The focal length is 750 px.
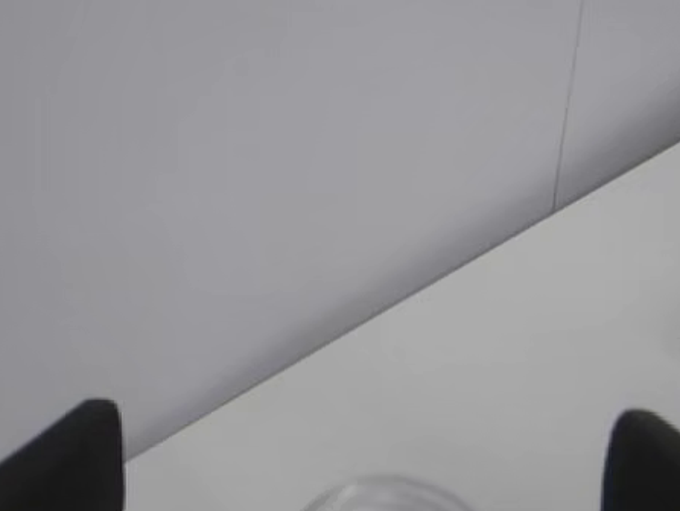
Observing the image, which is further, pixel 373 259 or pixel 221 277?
pixel 373 259

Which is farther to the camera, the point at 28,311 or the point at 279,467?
the point at 279,467

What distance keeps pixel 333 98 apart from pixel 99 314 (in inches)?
5.36

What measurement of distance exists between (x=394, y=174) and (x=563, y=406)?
0.143 metres

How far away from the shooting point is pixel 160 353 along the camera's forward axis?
334 mm

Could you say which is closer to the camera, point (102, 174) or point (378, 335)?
point (102, 174)

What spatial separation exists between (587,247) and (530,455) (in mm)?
183

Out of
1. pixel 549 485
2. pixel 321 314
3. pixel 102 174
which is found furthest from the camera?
pixel 321 314

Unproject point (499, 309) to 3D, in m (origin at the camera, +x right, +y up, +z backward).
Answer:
(0.091, -0.031, -0.422)

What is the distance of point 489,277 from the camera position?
0.449m

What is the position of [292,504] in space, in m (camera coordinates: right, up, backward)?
(-0.020, -0.104, -0.318)

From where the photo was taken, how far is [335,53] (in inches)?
12.73

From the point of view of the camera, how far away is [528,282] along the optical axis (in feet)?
1.452

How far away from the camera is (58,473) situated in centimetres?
9.5

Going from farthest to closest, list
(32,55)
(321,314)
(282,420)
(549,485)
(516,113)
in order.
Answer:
(516,113) → (321,314) → (282,420) → (549,485) → (32,55)

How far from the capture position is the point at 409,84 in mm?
366

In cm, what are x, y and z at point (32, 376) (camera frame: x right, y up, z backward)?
(-11.8, -4.6, -29.3)

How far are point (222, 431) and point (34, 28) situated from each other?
7.78 inches

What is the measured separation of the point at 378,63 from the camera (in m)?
0.343

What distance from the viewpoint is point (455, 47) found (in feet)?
1.235

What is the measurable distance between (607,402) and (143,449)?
221 millimetres

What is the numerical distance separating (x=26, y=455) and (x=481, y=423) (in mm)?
281

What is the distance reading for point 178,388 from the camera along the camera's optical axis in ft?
1.156
